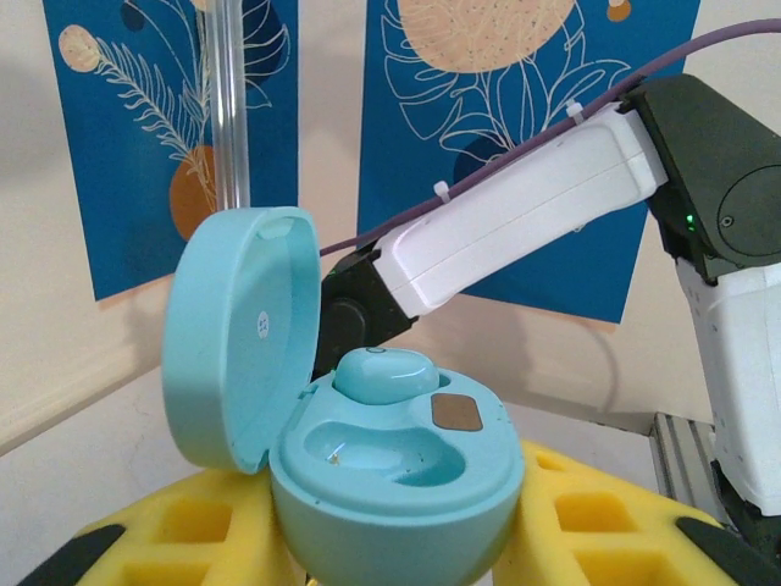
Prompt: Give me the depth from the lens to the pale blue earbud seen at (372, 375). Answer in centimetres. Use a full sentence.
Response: The range from the camera to the pale blue earbud seen at (372, 375) is 9.1 centimetres.

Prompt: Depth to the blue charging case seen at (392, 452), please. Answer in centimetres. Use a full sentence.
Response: The range from the camera to the blue charging case seen at (392, 452) is 8.2 centimetres.

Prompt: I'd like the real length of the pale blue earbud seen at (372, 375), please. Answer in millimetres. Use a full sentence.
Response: The estimated length of the pale blue earbud seen at (372, 375) is 21 millimetres.

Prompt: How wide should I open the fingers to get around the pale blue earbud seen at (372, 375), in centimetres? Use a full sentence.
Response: The pale blue earbud seen at (372, 375) has a width of 1.1 centimetres.

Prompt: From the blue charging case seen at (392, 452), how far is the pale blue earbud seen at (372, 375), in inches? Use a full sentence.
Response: Between the blue charging case seen at (392, 452) and the pale blue earbud seen at (372, 375), the distance is 0.6 inches.

